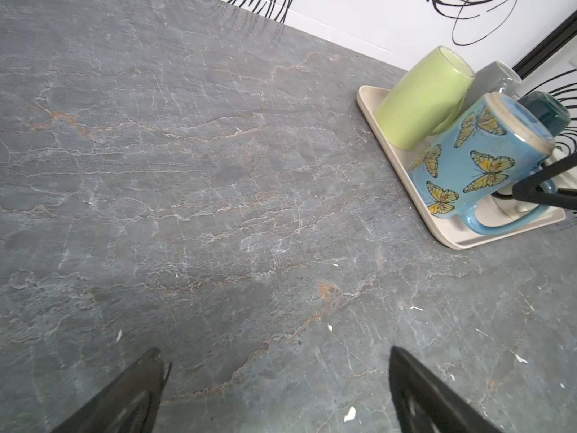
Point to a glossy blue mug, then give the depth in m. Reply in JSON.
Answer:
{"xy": [472, 165], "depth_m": 0.275}

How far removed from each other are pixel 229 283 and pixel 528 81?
0.892 m

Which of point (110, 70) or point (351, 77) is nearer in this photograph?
point (110, 70)

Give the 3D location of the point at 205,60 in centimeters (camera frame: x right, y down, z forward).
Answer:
(-10.3, -18.0, 29.5)

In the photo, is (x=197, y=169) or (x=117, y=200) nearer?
(x=117, y=200)

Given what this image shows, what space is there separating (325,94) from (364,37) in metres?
0.256

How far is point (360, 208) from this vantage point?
0.914 feet

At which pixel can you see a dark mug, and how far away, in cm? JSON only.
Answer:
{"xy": [548, 108], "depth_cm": 36.5}

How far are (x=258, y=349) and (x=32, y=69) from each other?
11.30 inches

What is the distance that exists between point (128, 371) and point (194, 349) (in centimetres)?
8.6

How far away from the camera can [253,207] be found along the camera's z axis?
22.2cm

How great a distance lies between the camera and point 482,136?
26.2 centimetres

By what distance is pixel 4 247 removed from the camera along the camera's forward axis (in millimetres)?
138

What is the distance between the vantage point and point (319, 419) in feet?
0.536

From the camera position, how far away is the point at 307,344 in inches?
7.21

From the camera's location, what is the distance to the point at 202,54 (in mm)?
298

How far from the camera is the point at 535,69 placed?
641 millimetres

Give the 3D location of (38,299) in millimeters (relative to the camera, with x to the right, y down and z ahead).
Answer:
(-145, 45, 133)

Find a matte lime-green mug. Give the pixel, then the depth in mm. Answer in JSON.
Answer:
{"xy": [421, 97], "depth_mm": 320}

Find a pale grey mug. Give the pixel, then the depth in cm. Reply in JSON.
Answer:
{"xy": [492, 81], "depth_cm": 40.5}

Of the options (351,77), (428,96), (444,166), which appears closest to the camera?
(444,166)
